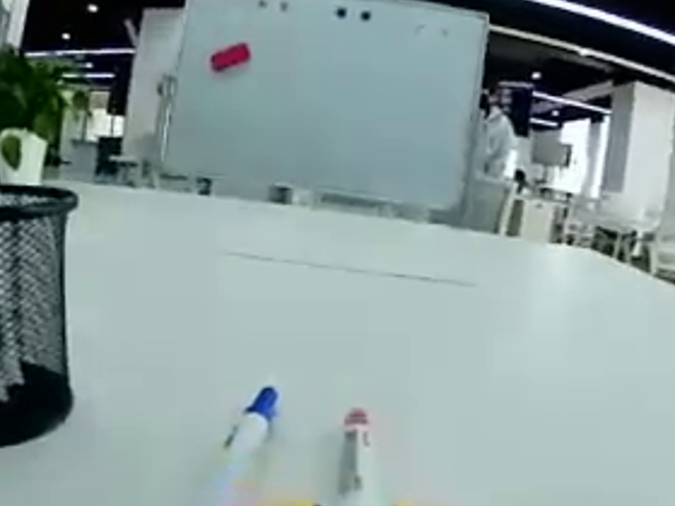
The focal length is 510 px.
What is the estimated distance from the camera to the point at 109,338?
29.2 centimetres

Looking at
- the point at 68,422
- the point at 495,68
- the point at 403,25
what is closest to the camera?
the point at 68,422

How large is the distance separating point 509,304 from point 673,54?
5.768m

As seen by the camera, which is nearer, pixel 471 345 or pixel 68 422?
pixel 68 422

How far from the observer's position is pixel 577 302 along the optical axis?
0.536 metres

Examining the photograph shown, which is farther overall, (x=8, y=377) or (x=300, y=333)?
(x=300, y=333)

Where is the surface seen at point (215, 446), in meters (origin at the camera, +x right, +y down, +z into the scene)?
(-0.052, 0.082, 0.200)

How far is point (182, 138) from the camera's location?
4.661ft

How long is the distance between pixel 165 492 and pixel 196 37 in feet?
4.724

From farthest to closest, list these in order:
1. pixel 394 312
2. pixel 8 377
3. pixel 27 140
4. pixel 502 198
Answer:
pixel 502 198
pixel 27 140
pixel 394 312
pixel 8 377

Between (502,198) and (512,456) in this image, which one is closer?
(512,456)

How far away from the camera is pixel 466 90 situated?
1340 millimetres

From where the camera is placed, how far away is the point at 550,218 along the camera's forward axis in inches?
213.20

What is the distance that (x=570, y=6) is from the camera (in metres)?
3.797

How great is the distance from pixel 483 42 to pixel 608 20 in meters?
3.541

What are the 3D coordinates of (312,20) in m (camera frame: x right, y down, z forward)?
(-0.077, -0.660, 1.334)

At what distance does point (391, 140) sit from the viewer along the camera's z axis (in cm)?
138.3

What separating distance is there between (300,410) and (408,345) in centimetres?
12.9

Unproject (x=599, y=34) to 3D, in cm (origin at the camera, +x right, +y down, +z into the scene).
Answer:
(275.5, -235.3, 454.3)

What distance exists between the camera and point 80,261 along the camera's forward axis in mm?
460

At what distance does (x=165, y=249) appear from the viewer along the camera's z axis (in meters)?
0.552

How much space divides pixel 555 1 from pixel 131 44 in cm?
452.4

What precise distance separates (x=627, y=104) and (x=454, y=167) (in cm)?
564.4
